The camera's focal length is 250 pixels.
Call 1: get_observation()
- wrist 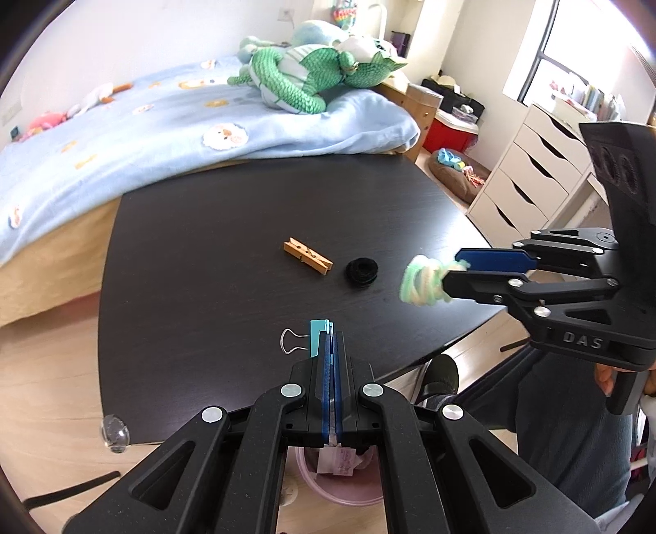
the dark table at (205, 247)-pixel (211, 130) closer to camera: the dark table at (205, 247)
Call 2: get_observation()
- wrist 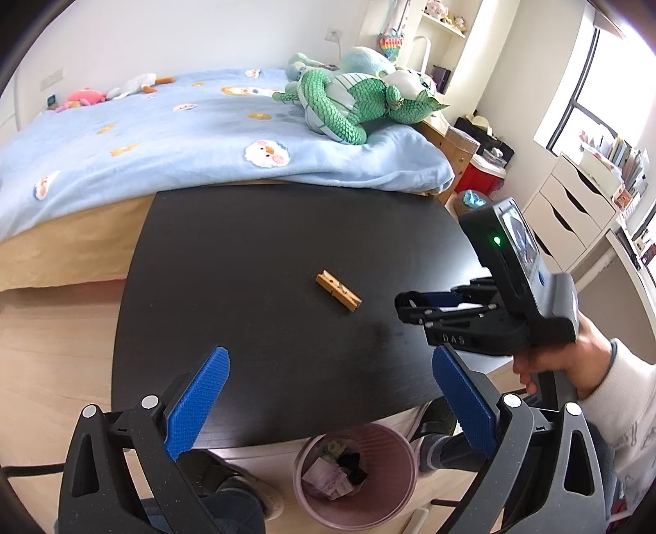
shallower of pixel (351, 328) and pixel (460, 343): pixel (460, 343)
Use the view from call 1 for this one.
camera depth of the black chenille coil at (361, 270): 292 mm
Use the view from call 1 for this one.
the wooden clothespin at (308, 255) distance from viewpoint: 285 mm
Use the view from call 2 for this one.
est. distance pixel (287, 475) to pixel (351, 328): 444 mm
